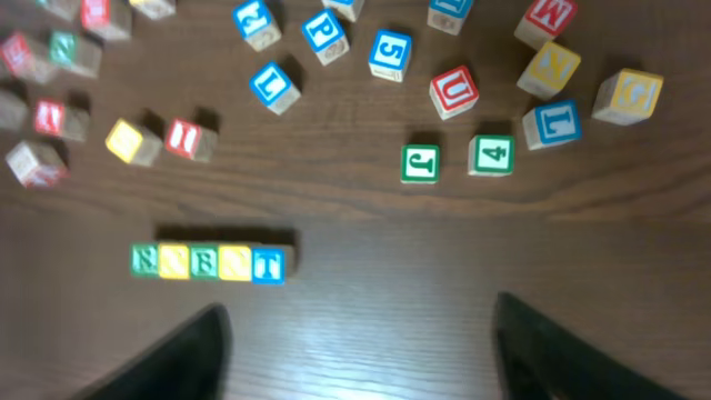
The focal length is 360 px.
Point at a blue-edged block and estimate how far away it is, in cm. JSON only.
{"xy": [391, 51], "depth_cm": 30.2}
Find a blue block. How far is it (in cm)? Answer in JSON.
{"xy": [268, 257], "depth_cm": 31.7}
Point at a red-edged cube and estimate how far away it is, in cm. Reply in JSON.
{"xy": [452, 88], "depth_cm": 29.4}
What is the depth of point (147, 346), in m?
0.37
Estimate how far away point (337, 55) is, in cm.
33.4
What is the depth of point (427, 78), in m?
0.33
